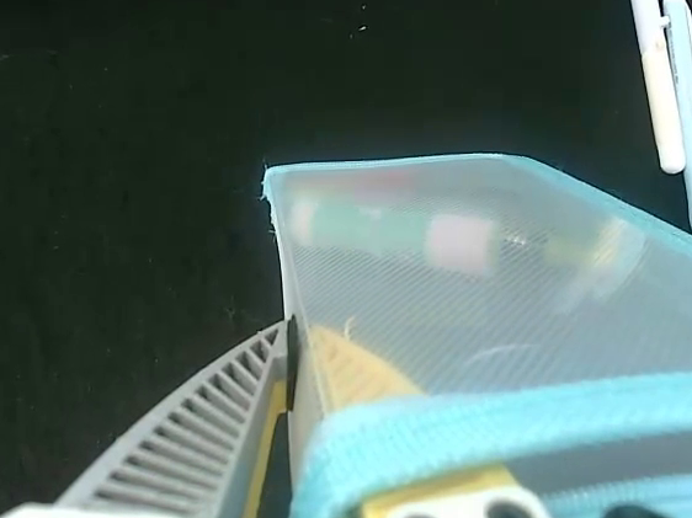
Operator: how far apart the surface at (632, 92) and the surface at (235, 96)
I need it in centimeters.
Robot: 21.0 cm
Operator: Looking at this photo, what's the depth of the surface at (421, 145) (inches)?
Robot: 11.4 in
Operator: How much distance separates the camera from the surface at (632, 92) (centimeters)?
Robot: 29.6 cm
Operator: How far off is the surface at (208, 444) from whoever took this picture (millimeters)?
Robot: 98 mm
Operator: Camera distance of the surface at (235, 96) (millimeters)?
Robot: 297 mm
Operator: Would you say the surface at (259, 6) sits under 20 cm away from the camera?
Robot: No
